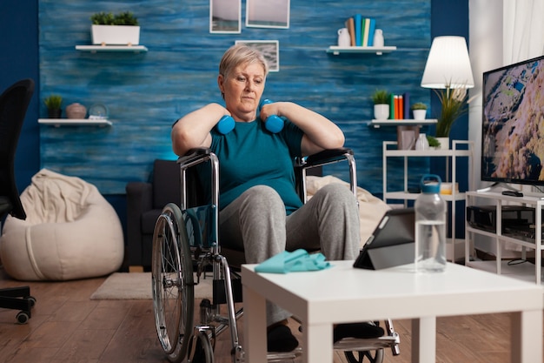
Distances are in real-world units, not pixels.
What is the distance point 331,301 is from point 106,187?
4.24 meters

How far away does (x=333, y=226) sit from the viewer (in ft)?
6.64

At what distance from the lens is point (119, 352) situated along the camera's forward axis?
2.70 m

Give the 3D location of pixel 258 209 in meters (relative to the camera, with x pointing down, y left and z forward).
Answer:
(0.08, 0.04, 2.00)

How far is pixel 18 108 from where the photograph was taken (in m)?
3.14

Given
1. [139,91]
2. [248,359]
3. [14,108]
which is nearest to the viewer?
[248,359]

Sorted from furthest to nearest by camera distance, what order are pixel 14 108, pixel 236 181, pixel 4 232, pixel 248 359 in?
pixel 4 232
pixel 14 108
pixel 236 181
pixel 248 359

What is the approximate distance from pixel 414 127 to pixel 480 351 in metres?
2.67

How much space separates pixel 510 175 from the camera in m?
3.91

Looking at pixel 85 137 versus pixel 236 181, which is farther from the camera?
pixel 85 137

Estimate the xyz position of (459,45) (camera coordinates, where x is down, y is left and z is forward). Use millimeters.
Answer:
(-898, -1240, 4844)

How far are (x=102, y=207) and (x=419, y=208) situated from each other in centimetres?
351

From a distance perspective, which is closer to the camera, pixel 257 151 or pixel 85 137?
pixel 257 151

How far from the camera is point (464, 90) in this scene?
4.91 metres

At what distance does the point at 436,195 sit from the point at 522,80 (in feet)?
7.84

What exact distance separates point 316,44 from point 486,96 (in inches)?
60.3

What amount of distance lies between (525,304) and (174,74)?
4.22 m

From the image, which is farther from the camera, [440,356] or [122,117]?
[122,117]

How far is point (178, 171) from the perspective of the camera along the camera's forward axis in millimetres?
4996

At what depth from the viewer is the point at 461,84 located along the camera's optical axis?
4836mm

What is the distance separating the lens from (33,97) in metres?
5.29

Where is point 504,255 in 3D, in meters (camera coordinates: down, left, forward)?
(0.46, -1.43, 4.51)

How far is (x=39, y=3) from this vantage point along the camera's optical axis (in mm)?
5293
